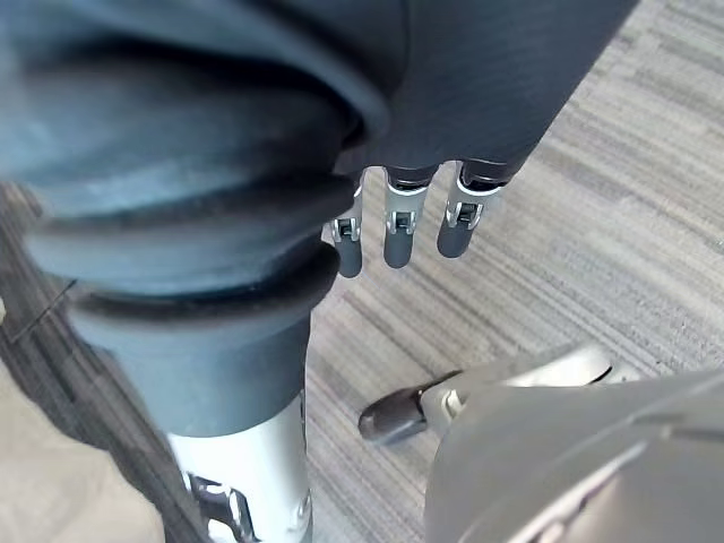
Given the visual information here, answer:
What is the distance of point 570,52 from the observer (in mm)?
66

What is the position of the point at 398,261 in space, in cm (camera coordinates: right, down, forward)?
(2.7, -1.5, 21.3)

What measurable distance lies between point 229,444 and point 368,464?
19.81 inches

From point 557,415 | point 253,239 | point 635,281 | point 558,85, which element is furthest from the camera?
point 635,281

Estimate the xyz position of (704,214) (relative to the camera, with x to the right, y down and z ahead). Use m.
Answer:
(0.489, -0.102, 0.474)

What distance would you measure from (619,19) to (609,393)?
0.103 meters

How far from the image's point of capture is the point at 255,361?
0.060 m

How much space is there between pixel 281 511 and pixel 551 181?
59.4 centimetres

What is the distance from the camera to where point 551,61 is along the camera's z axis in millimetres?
68

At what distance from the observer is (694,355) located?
444 mm

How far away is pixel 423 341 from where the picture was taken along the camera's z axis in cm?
52.1

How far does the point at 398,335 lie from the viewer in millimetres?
531

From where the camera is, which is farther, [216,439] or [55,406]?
[55,406]

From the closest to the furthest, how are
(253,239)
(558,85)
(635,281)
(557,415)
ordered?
(253,239), (558,85), (557,415), (635,281)

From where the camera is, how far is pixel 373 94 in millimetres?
56

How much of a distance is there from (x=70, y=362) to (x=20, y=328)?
6.43 inches

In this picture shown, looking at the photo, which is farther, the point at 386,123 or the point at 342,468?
the point at 342,468

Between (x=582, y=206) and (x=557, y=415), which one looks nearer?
(x=557, y=415)

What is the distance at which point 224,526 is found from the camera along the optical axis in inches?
2.52

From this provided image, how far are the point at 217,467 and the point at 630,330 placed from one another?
567 mm

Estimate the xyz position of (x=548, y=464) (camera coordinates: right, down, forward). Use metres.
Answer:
(0.055, 0.051, 0.098)

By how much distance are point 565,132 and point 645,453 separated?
0.595 meters

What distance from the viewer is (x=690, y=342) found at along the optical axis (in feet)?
1.468
